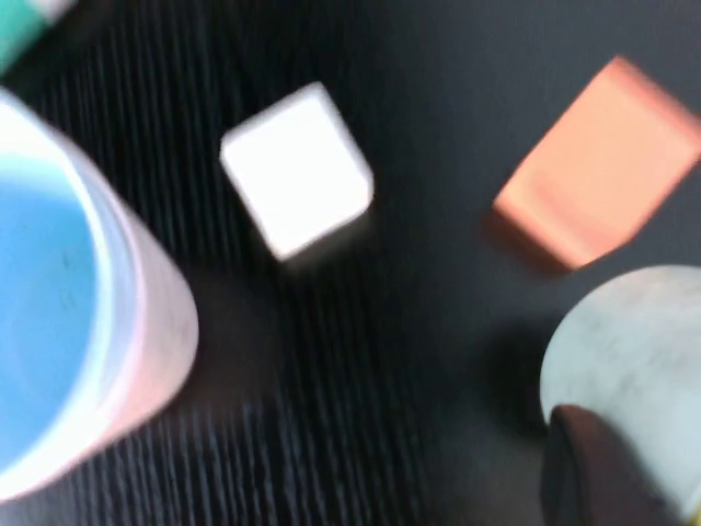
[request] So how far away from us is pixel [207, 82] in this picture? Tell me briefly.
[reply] The range from the camera to pixel [207, 82] is 244mm.
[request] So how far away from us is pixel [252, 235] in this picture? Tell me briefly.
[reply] The range from the camera to pixel [252, 235] is 235mm.
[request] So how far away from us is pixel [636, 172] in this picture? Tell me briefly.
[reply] The range from the camera to pixel [636, 172] is 197mm.
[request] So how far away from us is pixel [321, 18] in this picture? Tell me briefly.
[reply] The range from the camera to pixel [321, 18] is 245mm.
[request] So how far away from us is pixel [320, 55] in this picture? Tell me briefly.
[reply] The range from the camera to pixel [320, 55] is 244mm.
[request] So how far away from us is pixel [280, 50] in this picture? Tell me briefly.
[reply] The range from the camera to pixel [280, 50] is 244mm.
